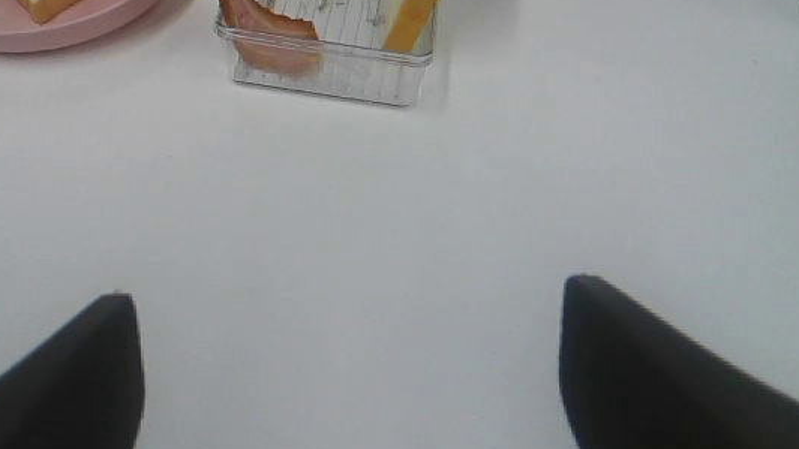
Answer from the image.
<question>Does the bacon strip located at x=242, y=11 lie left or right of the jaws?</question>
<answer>Left.</answer>
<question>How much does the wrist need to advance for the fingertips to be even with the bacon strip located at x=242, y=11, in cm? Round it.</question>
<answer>35 centimetres or so.</answer>
